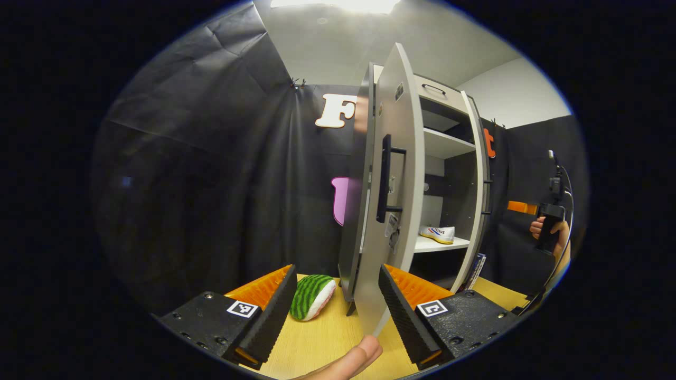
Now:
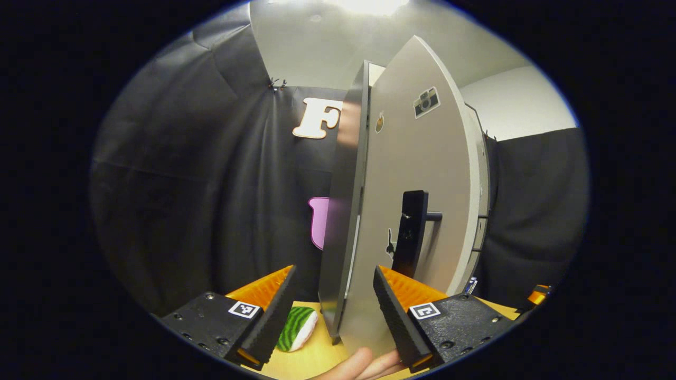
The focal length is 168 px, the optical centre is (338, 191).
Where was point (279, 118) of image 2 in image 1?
[302, 111]
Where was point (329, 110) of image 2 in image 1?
[345, 103]
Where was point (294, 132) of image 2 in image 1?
[317, 122]
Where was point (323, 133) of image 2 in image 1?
[342, 123]
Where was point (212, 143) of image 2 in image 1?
[249, 131]
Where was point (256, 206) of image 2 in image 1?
[284, 186]
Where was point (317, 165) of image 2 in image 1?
[338, 151]
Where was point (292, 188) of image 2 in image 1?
[316, 171]
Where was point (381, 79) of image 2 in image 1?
[381, 77]
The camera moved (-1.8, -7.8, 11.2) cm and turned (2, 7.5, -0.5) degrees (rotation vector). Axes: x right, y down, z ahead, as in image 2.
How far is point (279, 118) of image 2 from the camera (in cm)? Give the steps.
Same point in image 1: (302, 111)
Lens distortion: too large to triangulate
Depth by eye ~ 78.4 cm
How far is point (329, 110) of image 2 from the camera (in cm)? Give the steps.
Same point in image 1: (345, 103)
Lens distortion: too large to triangulate
Depth by eye ~ 81.7 cm
